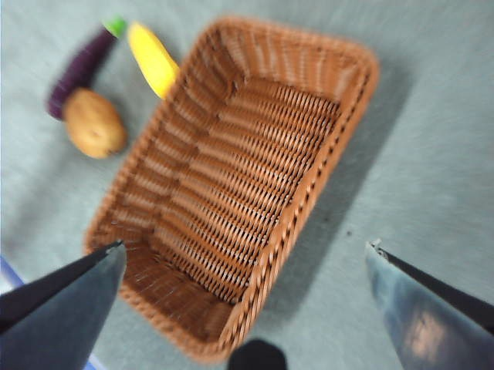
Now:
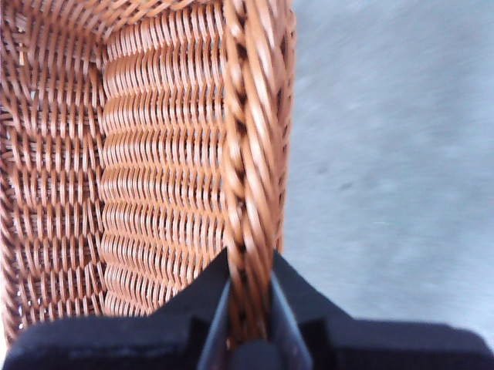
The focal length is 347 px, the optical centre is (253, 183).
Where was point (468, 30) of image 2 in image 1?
[448, 91]
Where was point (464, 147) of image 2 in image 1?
[454, 194]
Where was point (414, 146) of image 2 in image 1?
[407, 193]
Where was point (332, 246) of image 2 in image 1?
[336, 290]
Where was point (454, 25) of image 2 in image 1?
[435, 88]
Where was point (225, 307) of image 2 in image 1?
on the gripper
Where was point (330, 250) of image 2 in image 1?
[335, 293]
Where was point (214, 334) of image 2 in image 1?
on the gripper
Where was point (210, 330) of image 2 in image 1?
on the gripper
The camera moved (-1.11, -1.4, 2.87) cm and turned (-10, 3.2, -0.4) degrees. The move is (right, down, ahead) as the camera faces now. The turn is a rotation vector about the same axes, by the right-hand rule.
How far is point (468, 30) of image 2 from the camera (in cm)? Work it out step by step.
Same point in image 1: (448, 91)
Lens distortion: small
Corrected for the turn = (448, 91) rotated by (10, -3.2, 0.4) degrees = (435, 28)
Parallax in x = 435 - 468 = -33 px
Pixels from centre = 435 - 253 = 182 px
Depth = (focal length * move right - pixels from centre * move ahead) / parallax = (347 * (-1.11) - 182 * 2.87) / (-33) = (-385.17 - 522.34) / (-33) = -907.51 / (-33) = 27.5 cm
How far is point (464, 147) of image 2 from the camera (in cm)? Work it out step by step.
Same point in image 1: (454, 194)
Lens distortion: small
Corrected for the turn = (454, 194) rotated by (10, -3.2, 0.4) degrees = (431, 135)
Parallax in x = 431 - 464 = -33 px
Pixels from centre = 431 - 253 = 178 px
Depth = (focal length * move right - pixels from centre * move ahead) / parallax = (347 * (-1.11) - 178 * 2.87) / (-33) = (-385.17 - 510.86) / (-33) = -896.03 / (-33) = 27.2 cm
